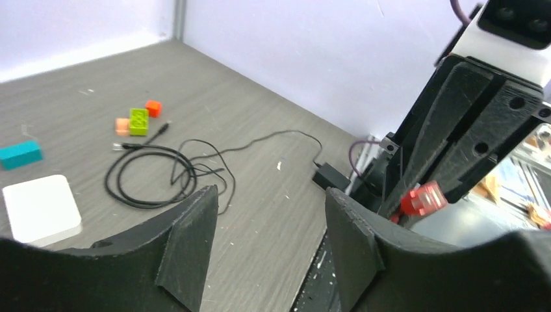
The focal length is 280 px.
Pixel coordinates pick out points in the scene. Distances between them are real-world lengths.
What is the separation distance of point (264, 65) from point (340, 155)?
0.374 m

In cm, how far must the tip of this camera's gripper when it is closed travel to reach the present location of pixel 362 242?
7.4

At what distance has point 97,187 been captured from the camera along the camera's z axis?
45.7 cm

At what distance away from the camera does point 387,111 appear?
77.9 centimetres

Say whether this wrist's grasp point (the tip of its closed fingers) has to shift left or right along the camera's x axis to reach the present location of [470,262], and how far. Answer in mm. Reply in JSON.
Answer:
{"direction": "right", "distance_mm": 31}

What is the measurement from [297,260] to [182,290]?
413 millimetres

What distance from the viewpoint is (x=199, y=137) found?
61.8 centimetres

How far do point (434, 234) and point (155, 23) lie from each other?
962 mm

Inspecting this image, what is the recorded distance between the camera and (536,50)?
0.166m

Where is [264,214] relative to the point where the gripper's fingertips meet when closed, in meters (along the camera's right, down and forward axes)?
(-0.017, 0.087, 0.372)

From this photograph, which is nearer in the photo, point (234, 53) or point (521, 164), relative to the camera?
point (234, 53)

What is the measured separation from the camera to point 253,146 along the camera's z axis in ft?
2.142

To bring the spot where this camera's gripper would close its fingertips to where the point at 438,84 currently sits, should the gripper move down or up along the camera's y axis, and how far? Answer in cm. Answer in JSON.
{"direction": "up", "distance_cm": 6.9}

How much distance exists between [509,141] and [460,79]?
0.199 ft

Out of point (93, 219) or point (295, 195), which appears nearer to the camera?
point (93, 219)

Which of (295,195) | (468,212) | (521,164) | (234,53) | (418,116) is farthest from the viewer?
(521,164)

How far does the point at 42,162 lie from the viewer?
1.506 feet

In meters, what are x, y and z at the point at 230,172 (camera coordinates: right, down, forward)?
(-0.090, 0.030, 0.572)

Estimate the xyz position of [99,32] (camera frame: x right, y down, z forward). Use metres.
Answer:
(-0.451, -0.324, 0.714)

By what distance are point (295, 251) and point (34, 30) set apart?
0.699m

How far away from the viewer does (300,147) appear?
705mm

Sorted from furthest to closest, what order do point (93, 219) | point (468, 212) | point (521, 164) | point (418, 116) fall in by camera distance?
1. point (521, 164)
2. point (468, 212)
3. point (93, 219)
4. point (418, 116)

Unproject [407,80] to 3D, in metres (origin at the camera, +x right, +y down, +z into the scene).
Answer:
(0.339, -0.200, 0.717)

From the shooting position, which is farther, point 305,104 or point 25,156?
point 305,104

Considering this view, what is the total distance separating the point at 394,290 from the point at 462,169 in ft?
0.498

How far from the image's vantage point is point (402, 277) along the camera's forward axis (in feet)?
0.184

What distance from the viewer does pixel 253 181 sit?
0.573 m
